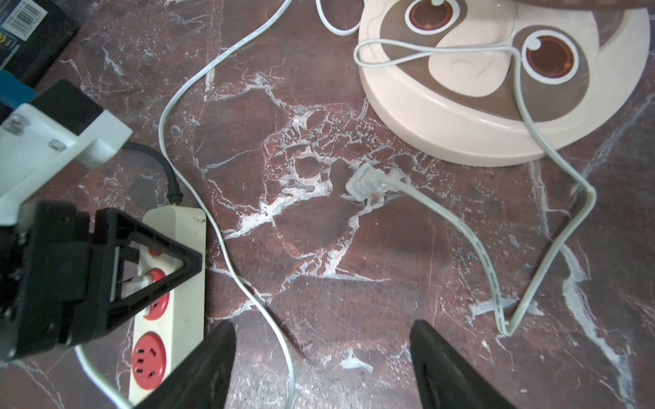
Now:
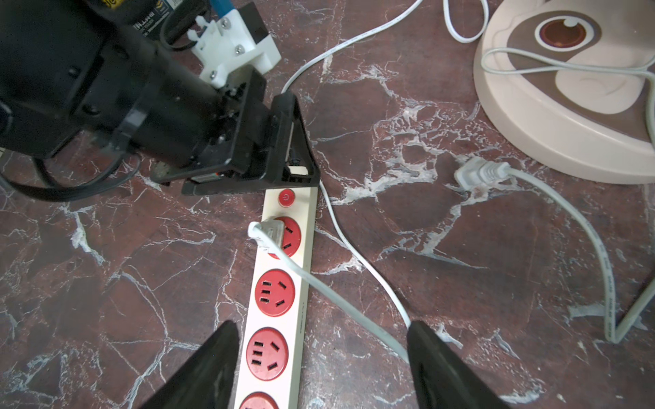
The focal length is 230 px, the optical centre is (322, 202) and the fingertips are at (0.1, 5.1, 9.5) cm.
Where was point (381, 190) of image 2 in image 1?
[277, 212]
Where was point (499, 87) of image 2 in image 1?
[378, 81]
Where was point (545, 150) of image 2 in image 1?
[429, 144]
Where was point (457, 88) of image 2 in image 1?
[345, 86]
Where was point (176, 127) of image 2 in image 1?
out of view
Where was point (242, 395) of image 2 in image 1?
out of view
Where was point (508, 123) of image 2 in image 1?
[392, 120]
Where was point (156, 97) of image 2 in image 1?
out of view
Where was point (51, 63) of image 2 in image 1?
out of view
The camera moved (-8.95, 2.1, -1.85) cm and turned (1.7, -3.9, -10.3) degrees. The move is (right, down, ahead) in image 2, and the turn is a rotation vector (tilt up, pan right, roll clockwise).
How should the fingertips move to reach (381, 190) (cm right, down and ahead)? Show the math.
Same point in image 1: (277, 212)
Lens distortion: small
With the camera's turn undone = (277, 212) rotated by (-1.7, 3.9, 10.3) degrees = (291, 212)
Shift in x = 291 - 381 = -90 px
Pixels from centre = 291 - 322 = -31 px
Depth = (focal length · move right - pixels from centre · move ahead) / shift = (230 · (-8.95) - (-31) · (-1.85)) / (-90) = (-2058.5 - 57.35) / (-90) = -2115.85 / (-90) = 23.5 cm
Right of the camera = (x - centre x) · depth / focal length = (381 - 322) · 23.5 / 230 = 6.0 cm
Down from the camera = (y - centre y) · depth / focal length = (190 - 202) · 23.5 / 230 = -1.2 cm
Offset = (right, down, depth) - fingertips = (6.0, -1.2, 23.5) - (0.1, 5.1, 9.5) = (5.9, -6.3, 14.0) cm
Between the fingers? no
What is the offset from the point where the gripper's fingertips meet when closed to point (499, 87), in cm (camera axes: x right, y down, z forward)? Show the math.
Same point in image 1: (378, 81)
Lens distortion: small
With the camera's turn undone = (378, 81) rotated by (-1.7, 3.9, 10.3) degrees = (414, 100)
Shift in x = 414 - 499 = -85 px
Pixels from centre = 414 - 322 = 92 px
Depth = (focal length · move right - pixels from centre · move ahead) / shift = (230 · (-8.95) - 92 · (-1.85)) / (-85) = (-2058.5 - (-170.2)) / (-85) = -1888.3 / (-85) = 22.2 cm
Right of the camera ≈ 17.2 cm
Down from the camera ≈ -10.4 cm
Offset = (right, down, depth) - fingertips = (17.2, -10.4, 22.2) - (0.1, 5.1, 9.5) = (17.1, -15.5, 12.7) cm
Between the fingers? no
